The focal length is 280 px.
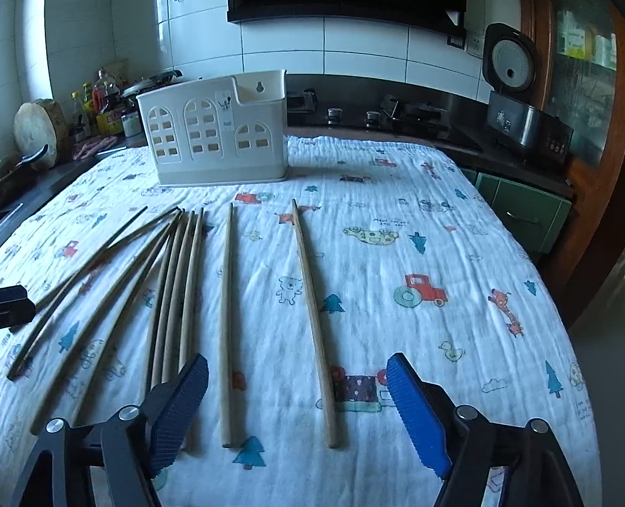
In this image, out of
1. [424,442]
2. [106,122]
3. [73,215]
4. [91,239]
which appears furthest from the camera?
[106,122]

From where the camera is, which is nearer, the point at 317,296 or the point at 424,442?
the point at 424,442

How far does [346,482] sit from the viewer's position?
0.102m

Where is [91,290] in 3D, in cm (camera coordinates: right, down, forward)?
(-20.1, 2.8, 19.7)

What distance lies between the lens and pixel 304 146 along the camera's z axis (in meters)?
0.474

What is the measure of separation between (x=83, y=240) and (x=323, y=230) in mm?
288

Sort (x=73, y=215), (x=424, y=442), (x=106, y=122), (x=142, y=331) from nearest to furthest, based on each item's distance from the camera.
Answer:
1. (x=424, y=442)
2. (x=142, y=331)
3. (x=73, y=215)
4. (x=106, y=122)

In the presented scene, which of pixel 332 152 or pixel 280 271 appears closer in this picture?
pixel 280 271

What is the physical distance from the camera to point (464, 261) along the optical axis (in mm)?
235

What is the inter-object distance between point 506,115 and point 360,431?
99.8 centimetres

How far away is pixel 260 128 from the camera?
310mm

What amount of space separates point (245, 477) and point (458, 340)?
0.158 metres

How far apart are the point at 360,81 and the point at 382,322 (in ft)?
3.568

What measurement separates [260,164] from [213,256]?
159mm

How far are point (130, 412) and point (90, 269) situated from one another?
238 mm

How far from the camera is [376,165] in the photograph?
0.416 metres

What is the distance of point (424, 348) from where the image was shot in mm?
165

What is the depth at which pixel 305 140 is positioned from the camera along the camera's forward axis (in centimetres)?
50.1

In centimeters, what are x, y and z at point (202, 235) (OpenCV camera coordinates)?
(-10.4, -1.9, 25.5)

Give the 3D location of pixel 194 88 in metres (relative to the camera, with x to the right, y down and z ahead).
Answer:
(-0.133, -0.200, 0.270)

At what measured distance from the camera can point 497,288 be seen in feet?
0.688

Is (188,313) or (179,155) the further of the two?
(179,155)

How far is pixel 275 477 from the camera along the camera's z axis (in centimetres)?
10.3
